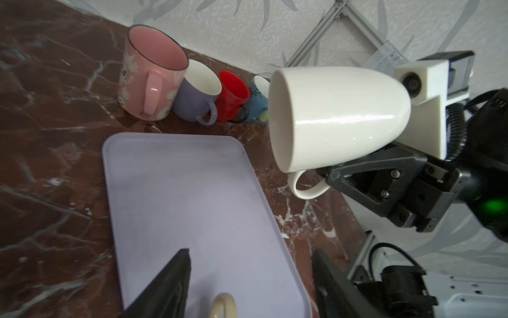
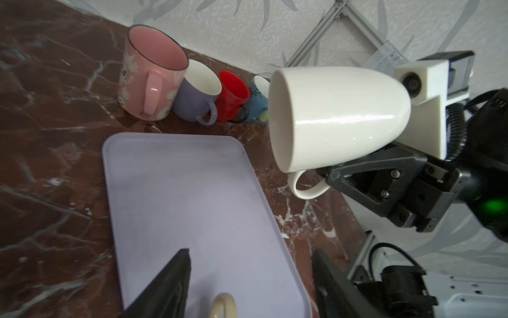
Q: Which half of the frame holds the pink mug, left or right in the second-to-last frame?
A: left
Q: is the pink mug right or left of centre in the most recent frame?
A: left
